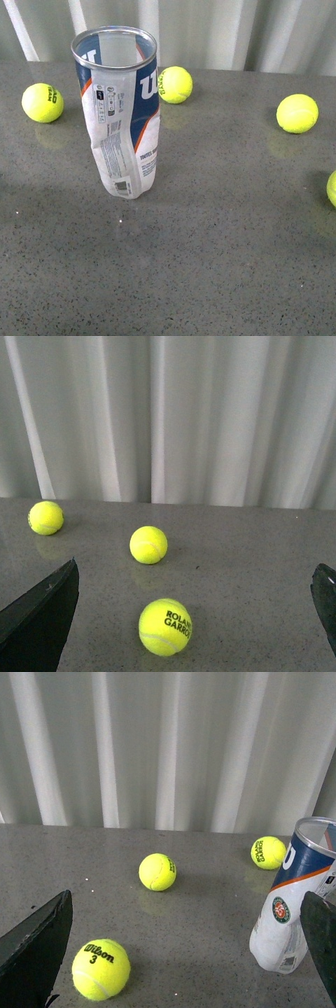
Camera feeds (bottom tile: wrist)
Prompt: Determine how far the end effector tips are from the Wilson ball seen at (101, 969). Measure in meters. Reply in plain English.
Response: Looks like 0.252 m.

